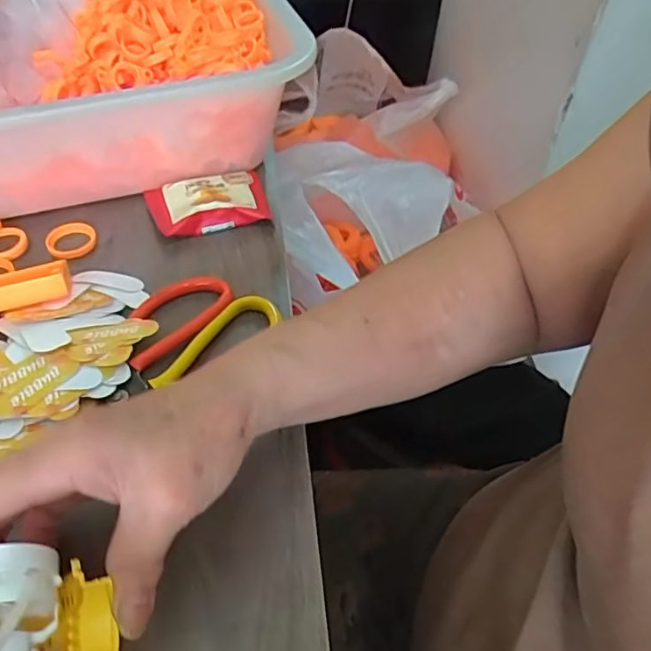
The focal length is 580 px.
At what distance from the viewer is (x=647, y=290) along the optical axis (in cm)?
20.2

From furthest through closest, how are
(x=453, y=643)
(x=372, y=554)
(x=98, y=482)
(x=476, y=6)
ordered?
(x=476, y=6), (x=372, y=554), (x=453, y=643), (x=98, y=482)

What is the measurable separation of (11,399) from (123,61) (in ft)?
1.017

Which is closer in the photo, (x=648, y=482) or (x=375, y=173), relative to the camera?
(x=648, y=482)

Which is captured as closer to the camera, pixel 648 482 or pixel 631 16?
pixel 648 482

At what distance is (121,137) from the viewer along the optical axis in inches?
15.35

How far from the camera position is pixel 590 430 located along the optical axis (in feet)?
0.674

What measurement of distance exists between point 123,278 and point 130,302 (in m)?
0.025

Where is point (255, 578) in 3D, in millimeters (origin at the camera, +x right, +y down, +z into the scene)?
(-31, 112, 244)

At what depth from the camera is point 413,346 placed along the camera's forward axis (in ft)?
0.927

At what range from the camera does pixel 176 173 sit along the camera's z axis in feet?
1.441

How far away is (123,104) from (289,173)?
1.246 feet

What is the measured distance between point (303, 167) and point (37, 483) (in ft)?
2.001

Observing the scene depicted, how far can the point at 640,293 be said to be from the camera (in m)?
0.204

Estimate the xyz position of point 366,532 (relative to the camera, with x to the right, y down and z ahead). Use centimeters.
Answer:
(2.7, 14.5, 39.7)

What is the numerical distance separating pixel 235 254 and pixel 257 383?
18.7 centimetres

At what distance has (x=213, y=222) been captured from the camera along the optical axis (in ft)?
1.351

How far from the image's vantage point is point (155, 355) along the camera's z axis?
321mm

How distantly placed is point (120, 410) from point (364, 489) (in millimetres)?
263

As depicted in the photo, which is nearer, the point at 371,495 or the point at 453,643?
the point at 453,643

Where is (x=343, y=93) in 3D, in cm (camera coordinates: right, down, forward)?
(2.1, -34.9, 94.1)

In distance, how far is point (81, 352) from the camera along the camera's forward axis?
0.311 m

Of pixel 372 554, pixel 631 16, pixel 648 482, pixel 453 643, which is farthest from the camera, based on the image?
pixel 631 16
